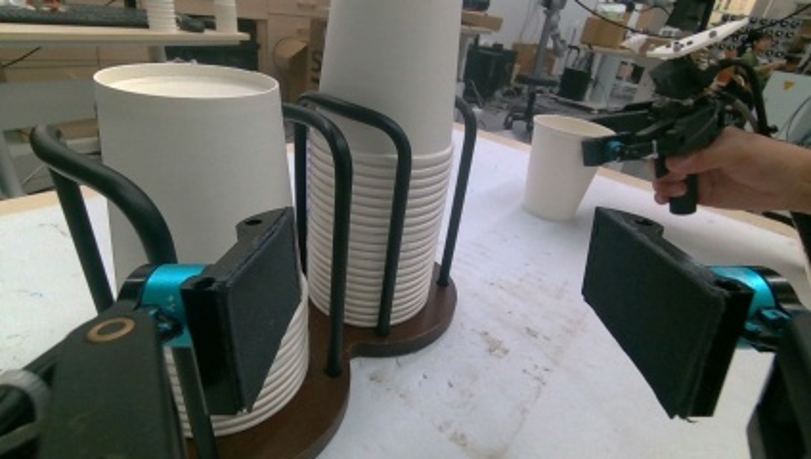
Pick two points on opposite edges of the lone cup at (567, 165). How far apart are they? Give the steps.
Real size ≈ 10.5 cm
Edge pixels: (560, 221), (574, 117)
Size in the image = √((574 − 560)² + (221 − 117)²) = 105 px
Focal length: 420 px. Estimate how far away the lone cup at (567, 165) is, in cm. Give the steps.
Distance = focal length × real size ÷ size in the image = 420 × 10.5 ÷ 105 = 42.0 cm
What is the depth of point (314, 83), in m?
2.512
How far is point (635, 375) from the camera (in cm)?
24.2
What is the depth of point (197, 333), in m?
0.064
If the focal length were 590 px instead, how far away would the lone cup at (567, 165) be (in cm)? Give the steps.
Distance = focal length × real size ÷ size in the image = 590 × 10.5 ÷ 105 = 59.0 cm
